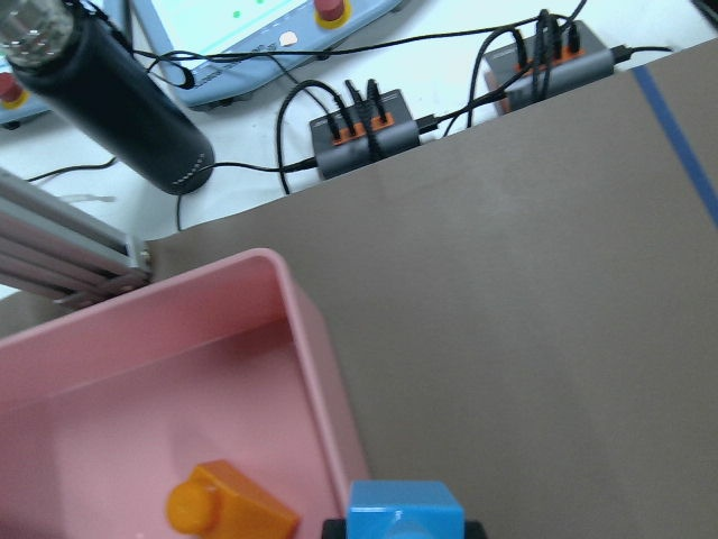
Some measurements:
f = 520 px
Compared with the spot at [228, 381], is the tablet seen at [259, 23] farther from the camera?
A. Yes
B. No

A. Yes

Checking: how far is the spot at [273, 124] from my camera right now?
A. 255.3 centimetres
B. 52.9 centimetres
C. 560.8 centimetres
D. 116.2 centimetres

B. 52.9 centimetres

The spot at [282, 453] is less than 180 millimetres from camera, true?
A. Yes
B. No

B. No

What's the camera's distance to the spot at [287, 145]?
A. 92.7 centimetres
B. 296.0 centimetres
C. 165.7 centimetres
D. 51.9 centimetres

D. 51.9 centimetres

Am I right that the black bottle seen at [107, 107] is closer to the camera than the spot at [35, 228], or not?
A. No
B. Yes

A. No

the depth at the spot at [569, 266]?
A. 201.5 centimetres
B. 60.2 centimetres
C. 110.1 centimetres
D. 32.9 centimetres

D. 32.9 centimetres

